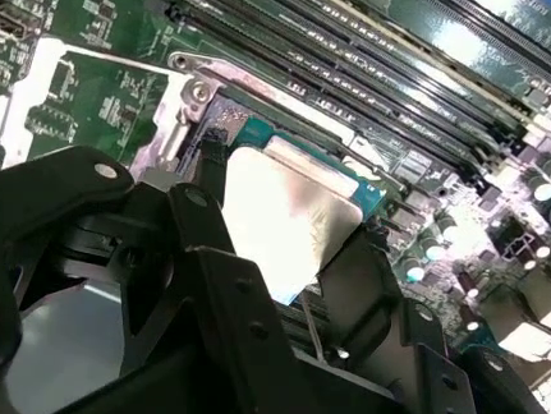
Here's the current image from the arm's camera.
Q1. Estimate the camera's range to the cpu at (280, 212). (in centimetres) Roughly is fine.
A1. Somewhere near 15cm.

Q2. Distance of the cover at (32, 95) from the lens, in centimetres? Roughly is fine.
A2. Close to 16cm.

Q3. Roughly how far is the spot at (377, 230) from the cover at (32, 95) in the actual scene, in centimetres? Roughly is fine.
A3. Around 12cm.

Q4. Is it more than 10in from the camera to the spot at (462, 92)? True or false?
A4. False

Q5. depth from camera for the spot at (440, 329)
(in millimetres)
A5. It's roughly 116mm from the lens.

